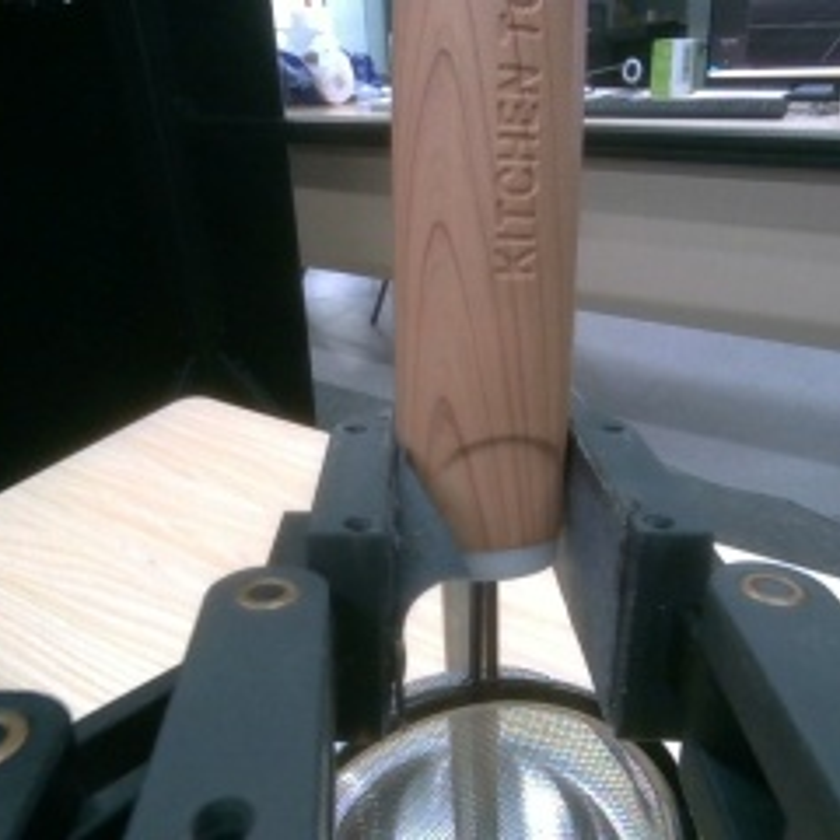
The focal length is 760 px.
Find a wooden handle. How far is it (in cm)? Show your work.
Location: (484, 264)
Opposite edges: (397, 290), (572, 290)
Span in pixels = 572 - 397 = 175 px
Real span ~ 2.1 cm
Distance = focal length * real span / span in pixels = 760 * 2.1 / 175 = 9.1 cm
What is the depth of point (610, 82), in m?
1.916
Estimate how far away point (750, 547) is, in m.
1.479
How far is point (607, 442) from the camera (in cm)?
9.4
